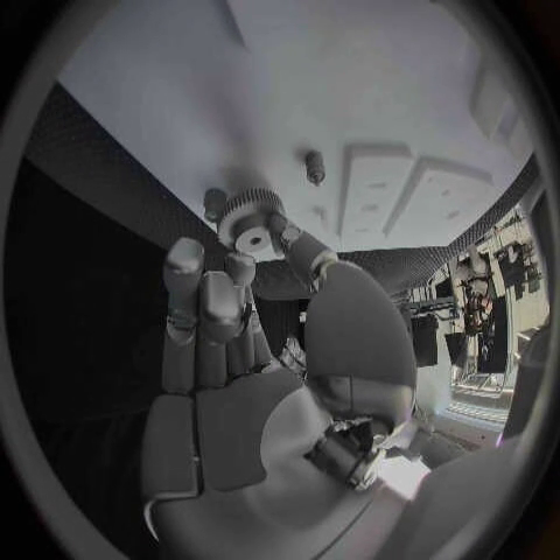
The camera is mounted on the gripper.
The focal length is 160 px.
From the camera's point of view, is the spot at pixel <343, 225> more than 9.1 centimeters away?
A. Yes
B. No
A

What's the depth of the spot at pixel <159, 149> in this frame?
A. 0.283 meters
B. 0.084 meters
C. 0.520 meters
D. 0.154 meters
B

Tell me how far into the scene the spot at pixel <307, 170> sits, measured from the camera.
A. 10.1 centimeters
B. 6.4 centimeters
A

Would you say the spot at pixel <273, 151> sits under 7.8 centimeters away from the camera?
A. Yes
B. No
B

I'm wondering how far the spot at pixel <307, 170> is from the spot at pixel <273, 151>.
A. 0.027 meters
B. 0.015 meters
A

